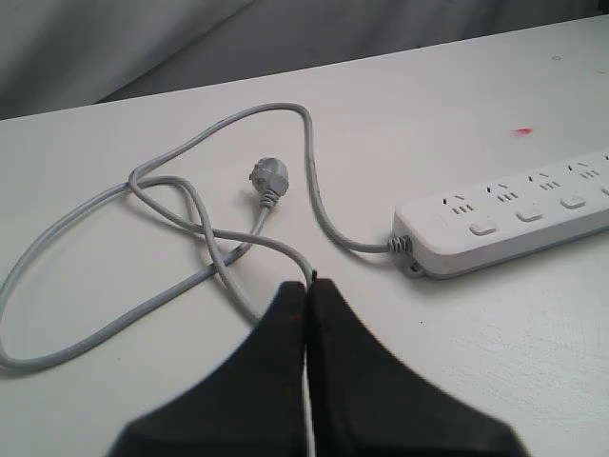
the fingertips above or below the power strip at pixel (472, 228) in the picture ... below
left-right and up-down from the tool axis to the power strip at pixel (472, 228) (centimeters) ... right 12, then down 6
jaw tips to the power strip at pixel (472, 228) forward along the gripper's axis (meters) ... 0.22
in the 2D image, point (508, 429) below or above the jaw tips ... below
